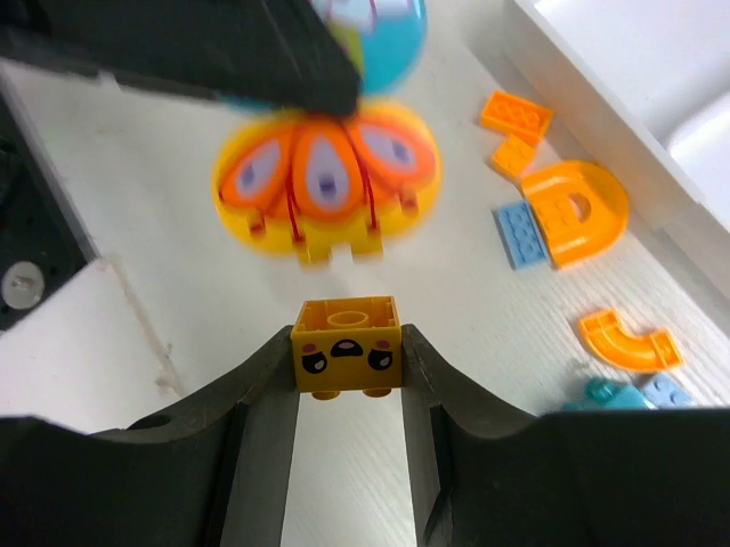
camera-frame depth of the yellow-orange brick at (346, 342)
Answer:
13cm
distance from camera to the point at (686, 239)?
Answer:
19cm
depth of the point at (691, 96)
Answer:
21cm
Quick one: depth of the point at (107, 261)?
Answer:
27cm
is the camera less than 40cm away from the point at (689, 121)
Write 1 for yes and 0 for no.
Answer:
1
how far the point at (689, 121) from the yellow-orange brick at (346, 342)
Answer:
20cm
